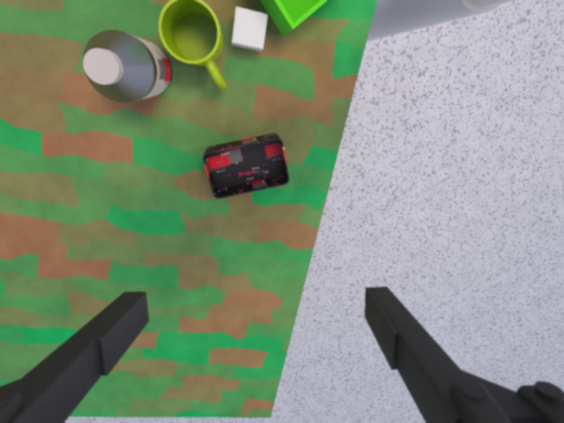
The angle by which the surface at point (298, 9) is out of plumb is 90°.
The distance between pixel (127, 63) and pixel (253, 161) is 9 inches.
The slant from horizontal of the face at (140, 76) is 56°.
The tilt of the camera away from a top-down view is 24°.
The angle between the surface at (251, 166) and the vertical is 90°.
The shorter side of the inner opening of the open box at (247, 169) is 3 inches.
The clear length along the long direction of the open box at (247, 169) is 4 inches.
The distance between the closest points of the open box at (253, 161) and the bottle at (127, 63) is 4 inches.
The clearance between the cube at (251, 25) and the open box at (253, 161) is 4 inches.
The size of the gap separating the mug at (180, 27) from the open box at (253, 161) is 3 inches.
